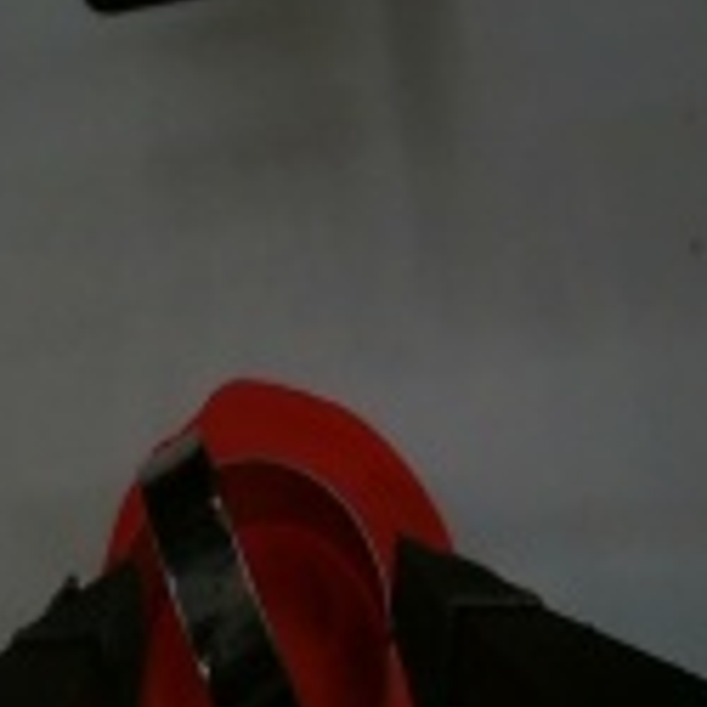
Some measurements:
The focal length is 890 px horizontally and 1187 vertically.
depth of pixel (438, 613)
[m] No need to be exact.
Somewhere near 0.13 meters.
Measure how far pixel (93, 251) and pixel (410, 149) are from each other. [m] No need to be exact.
I'd say 0.09 meters.
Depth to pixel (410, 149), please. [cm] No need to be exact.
Pixel (410, 149) sits about 24 centimeters away.
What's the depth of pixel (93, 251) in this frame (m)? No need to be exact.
About 0.24 meters.
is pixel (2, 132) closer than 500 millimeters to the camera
yes
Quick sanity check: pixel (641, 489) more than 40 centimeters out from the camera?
no
